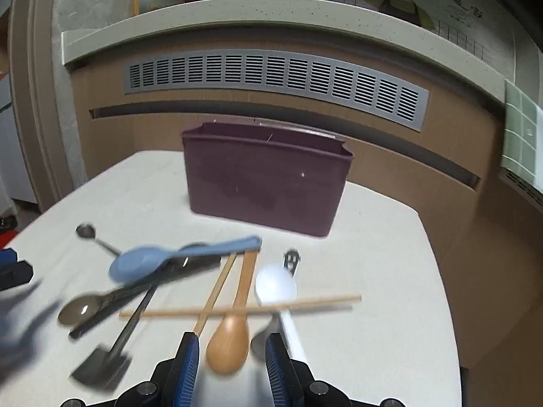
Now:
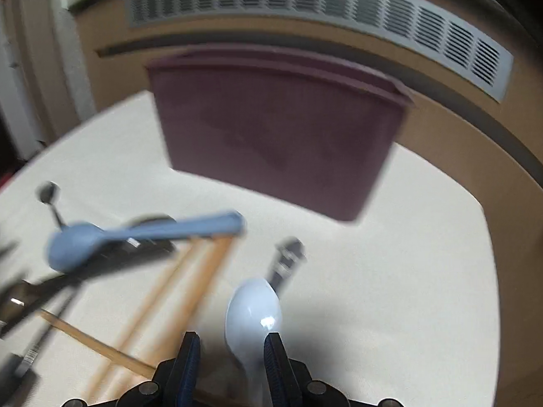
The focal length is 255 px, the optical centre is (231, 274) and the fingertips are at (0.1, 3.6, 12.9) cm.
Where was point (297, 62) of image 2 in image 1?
[279, 135]
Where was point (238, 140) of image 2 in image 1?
[243, 190]
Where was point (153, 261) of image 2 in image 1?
[204, 270]
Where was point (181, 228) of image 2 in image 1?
[223, 248]
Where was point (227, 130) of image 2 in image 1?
[238, 183]
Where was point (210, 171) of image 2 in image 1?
[223, 212]
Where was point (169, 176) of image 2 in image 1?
[193, 217]
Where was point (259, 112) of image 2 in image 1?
[259, 171]
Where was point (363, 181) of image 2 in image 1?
[329, 209]
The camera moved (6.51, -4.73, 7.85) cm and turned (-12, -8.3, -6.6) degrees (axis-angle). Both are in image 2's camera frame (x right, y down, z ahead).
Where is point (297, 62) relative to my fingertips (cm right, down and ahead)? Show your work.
In image 1: (279, 135)
Lens distortion: too large to triangulate
Depth by eye ~ 14.6 cm
Right of the camera ~ 5.3 cm
Down from the camera ~ -17.1 cm
Offset = (right, down, depth) - fingertips = (5.3, -17.1, 14.6) - (0.1, 3.6, 12.9) = (5.2, -20.7, 1.7) cm
If I closed now, would that point be between the fingertips? no
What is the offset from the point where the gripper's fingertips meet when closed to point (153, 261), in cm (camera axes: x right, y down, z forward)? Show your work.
In image 1: (204, 270)
Lens distortion: small
Without the rotation = (204, 270) rotated by (12, 8.3, 6.6) degrees = (245, 215)
Shift in x = 245 - 153 = 92 px
Pixels from centre = 245 - 231 = 14 px
Depth = (focal length * move right - pixels from centre * move ahead) / shift = (255 * 6.51 - 14 * 7.85) / 92 = (1660.05 - 109.9) / 92 = 1550.15 / 92 = 16.8 cm
Right of the camera ~ -5.3 cm
Down from the camera ~ -0.9 cm
Offset = (right, down, depth) - fingertips = (-5.3, -0.9, 16.8) - (0.1, 3.6, 12.9) = (-5.4, -4.5, 3.9) cm
If I closed now, would that point be between the fingertips? no
